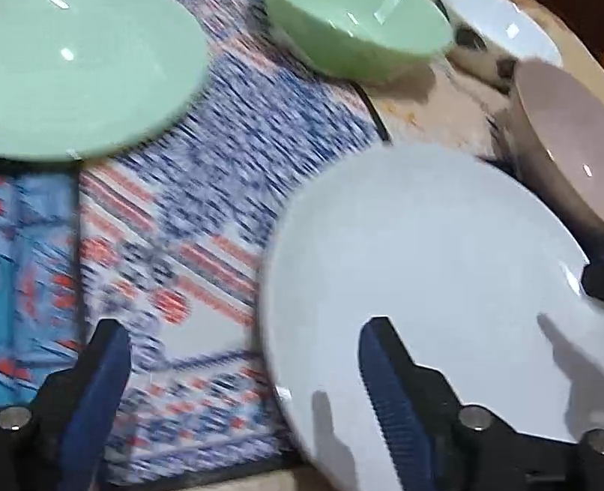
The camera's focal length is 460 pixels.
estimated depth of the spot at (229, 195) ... 21.1 centimeters
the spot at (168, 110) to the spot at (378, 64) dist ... 12.6 centimeters
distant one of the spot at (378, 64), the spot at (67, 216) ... the spot at (378, 64)
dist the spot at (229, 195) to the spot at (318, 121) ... 7.0 centimeters
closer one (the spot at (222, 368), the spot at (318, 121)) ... the spot at (222, 368)
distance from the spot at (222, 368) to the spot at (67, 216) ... 9.8 centimeters
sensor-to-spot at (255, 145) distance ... 22.7 centimeters
